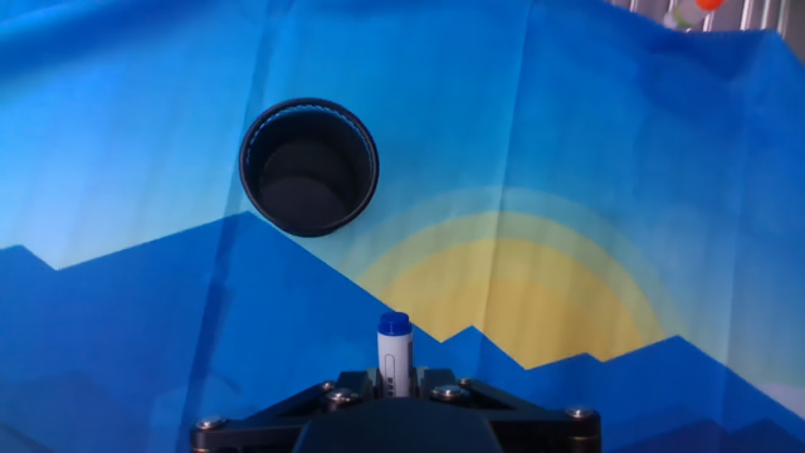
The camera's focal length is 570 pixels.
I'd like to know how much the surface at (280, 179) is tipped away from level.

1°

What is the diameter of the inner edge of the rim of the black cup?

8 cm

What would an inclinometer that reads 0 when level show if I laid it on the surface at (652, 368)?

0°

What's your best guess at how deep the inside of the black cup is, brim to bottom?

9 cm

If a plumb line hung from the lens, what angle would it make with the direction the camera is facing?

11°

